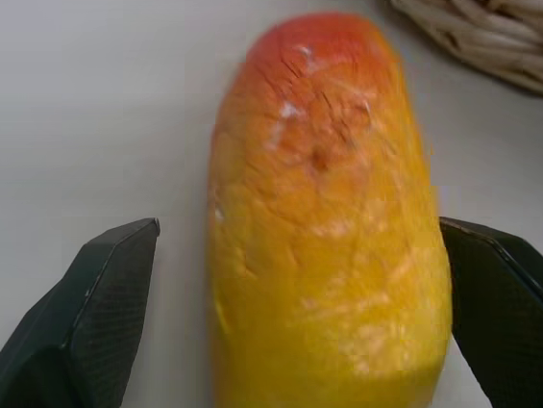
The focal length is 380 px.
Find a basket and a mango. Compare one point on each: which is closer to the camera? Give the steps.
Basket: at (490, 17), depth ≈ 11.6 cm
Mango: at (330, 280), depth ≈ 6.2 cm
Compare the depths: 6.2 < 11.6
Answer: mango
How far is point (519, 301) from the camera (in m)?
0.064
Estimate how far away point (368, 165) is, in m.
0.069
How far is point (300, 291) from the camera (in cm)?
6.1
